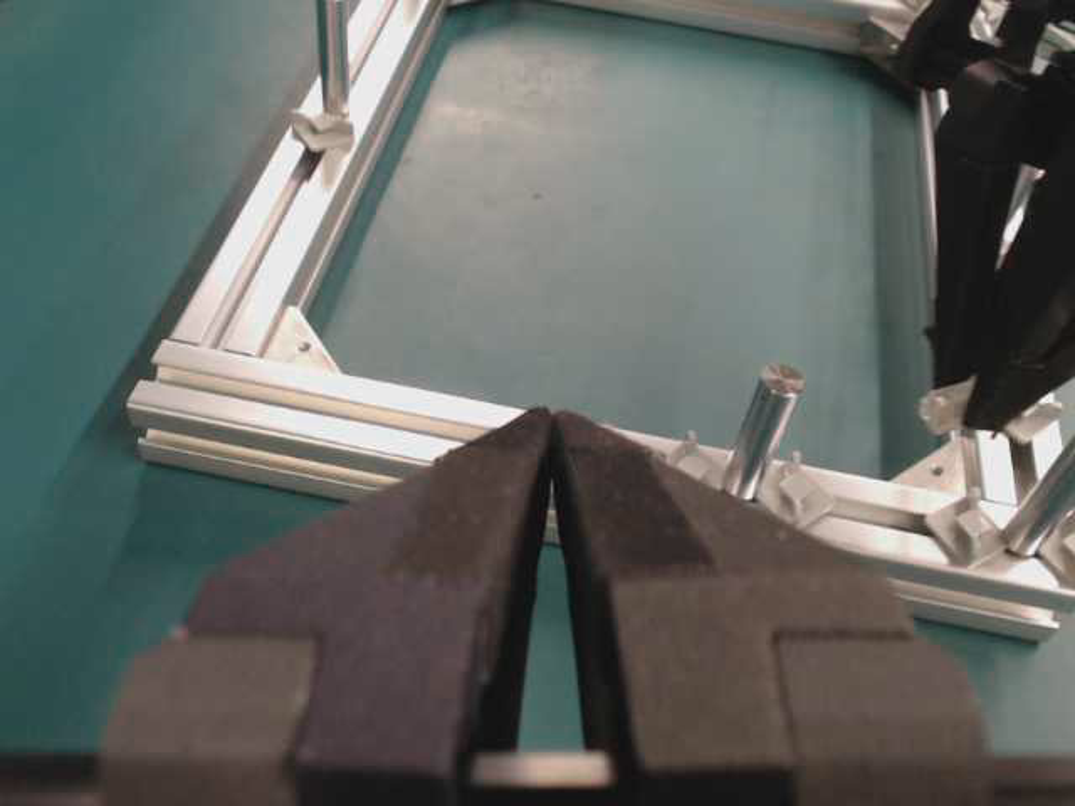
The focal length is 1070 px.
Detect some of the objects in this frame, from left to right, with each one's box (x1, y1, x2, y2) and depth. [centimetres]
1. aluminum frame: [128, 0, 1075, 640]; 34.9 cm
2. metal rod: [316, 0, 349, 116]; 42.8 cm
3. metal rod: [722, 364, 805, 500]; 29.7 cm
4. metal rod: [917, 91, 939, 301]; 50.9 cm
5. metal rod: [954, 428, 986, 495]; 35.9 cm
6. metal rod: [1001, 440, 1075, 557]; 31.1 cm

